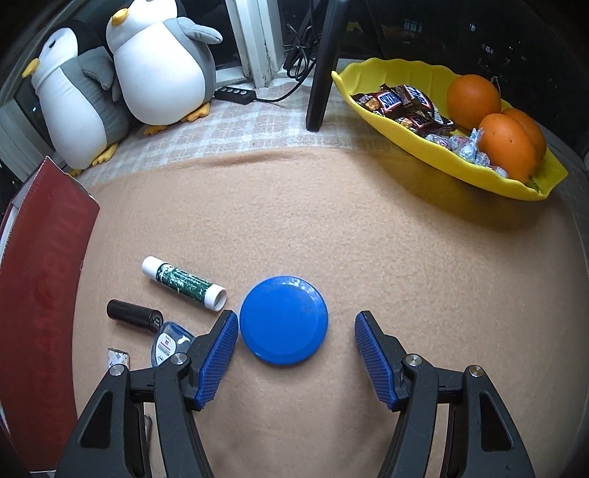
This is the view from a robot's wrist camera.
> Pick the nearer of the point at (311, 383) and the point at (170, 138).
the point at (311, 383)
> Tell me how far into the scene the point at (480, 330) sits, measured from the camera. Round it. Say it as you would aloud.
eleven centimetres
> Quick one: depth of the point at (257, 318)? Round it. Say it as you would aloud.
twelve centimetres
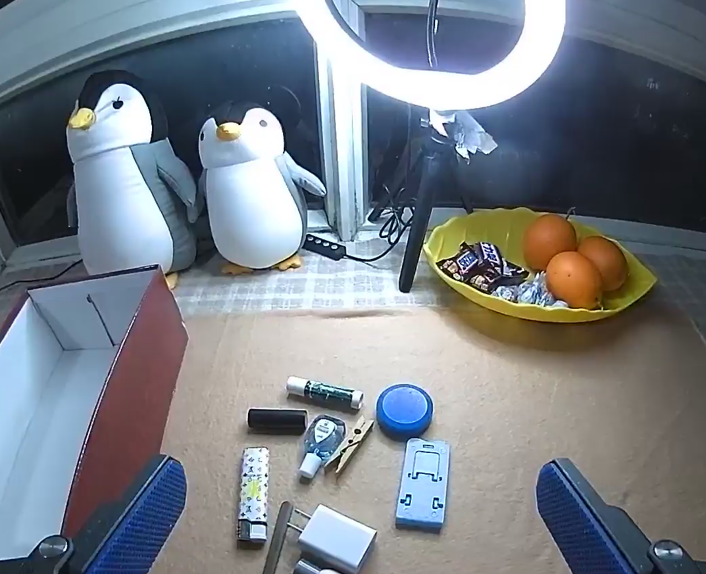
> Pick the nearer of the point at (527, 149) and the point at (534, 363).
the point at (534, 363)
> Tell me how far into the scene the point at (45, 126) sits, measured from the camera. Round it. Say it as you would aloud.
fifty-one centimetres
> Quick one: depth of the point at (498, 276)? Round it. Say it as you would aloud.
forty-seven centimetres
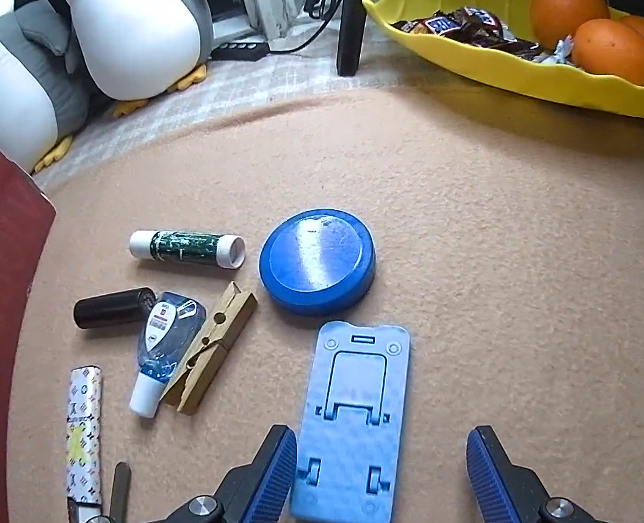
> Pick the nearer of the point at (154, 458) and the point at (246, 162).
the point at (154, 458)
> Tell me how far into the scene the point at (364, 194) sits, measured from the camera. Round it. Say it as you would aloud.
nineteen centimetres
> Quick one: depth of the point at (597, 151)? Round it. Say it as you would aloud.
eighteen centimetres
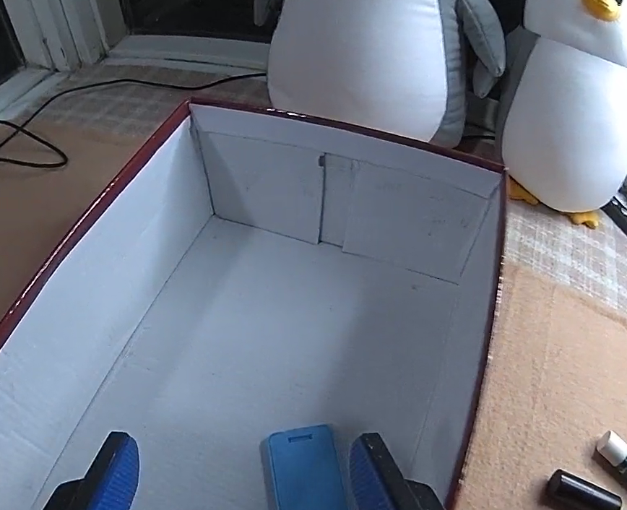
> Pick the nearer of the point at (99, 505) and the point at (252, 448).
the point at (99, 505)
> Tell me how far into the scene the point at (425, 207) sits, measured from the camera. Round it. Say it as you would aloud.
twenty-six centimetres
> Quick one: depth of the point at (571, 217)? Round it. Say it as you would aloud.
thirty-six centimetres
